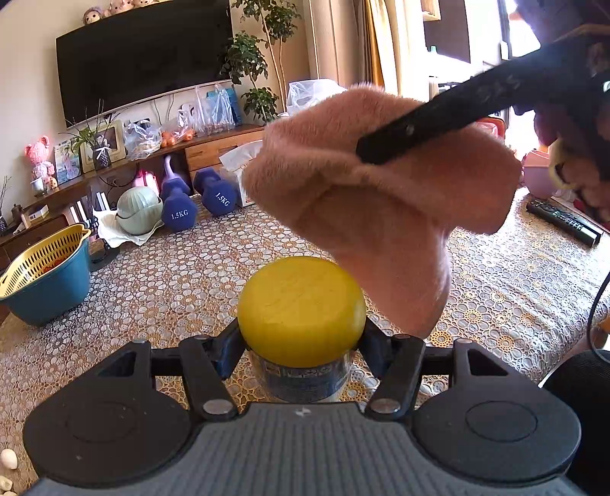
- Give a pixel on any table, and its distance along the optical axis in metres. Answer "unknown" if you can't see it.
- (x=172, y=282), 0.34 m
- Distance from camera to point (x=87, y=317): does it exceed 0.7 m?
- no
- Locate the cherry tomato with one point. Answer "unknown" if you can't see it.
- unknown
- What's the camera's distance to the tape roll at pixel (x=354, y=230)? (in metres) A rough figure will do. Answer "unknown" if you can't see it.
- unknown
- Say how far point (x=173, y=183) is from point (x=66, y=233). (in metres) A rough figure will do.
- about 0.25 m
